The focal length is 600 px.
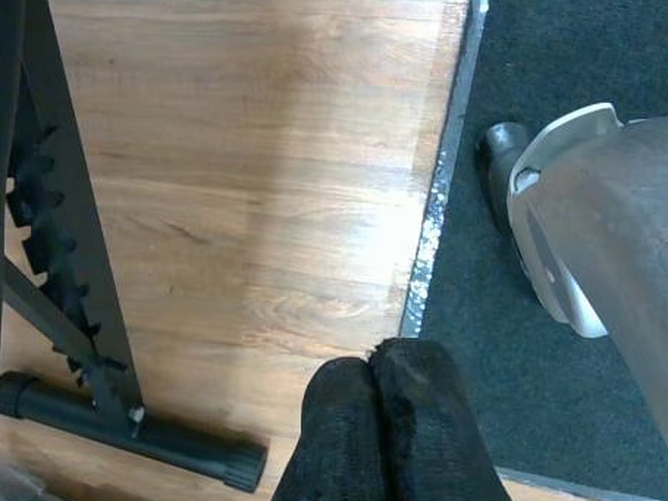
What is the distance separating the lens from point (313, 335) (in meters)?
0.712

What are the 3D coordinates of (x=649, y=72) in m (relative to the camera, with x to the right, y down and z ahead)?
(0.322, -0.180, 0.599)

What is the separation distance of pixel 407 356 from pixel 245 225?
63.1 cm

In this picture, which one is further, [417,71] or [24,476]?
[24,476]

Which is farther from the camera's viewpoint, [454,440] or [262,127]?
[262,127]

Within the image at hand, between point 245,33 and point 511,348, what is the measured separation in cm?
46.6

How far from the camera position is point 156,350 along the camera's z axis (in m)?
0.755

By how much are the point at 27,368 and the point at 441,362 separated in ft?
2.671

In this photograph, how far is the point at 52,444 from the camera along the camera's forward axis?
801 mm

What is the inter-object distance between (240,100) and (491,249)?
0.331m

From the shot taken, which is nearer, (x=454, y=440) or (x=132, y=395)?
(x=454, y=440)

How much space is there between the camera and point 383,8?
0.621 metres

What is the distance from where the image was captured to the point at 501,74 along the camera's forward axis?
24.64 inches

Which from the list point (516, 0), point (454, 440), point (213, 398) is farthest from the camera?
point (213, 398)

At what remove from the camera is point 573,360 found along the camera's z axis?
2.210ft

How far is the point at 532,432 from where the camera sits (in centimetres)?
70.1

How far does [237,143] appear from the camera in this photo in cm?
68.1

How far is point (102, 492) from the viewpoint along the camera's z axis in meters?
0.798

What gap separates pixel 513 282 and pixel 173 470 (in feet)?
1.629

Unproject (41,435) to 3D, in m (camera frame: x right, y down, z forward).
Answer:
(-0.396, 0.252, 0.801)

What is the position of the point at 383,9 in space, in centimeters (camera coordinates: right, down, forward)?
(5.3, -25.0, 62.1)

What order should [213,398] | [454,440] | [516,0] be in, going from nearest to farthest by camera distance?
1. [454,440]
2. [516,0]
3. [213,398]

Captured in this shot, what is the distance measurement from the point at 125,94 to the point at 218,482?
0.497 meters
